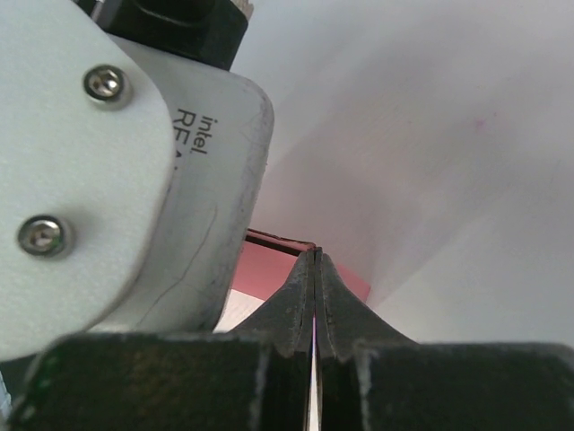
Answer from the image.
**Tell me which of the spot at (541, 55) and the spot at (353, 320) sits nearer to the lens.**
Closer: the spot at (353, 320)

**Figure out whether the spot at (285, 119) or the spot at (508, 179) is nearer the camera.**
The spot at (508, 179) is in front.

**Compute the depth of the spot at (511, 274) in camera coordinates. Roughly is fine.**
Estimated at 8 inches.

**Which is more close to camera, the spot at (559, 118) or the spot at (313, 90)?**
The nearer one is the spot at (559, 118).

